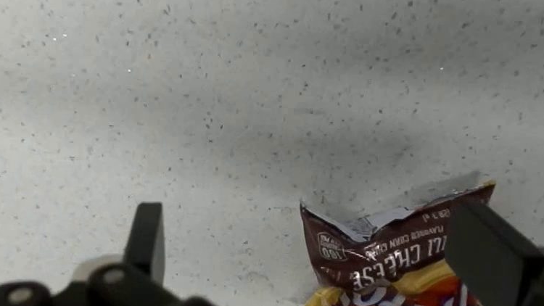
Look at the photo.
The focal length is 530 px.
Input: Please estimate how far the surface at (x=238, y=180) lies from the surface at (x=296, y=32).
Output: roughly 9.7 cm
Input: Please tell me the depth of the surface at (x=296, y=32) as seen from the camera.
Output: roughly 29.4 cm
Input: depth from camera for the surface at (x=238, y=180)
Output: roughly 33.3 cm
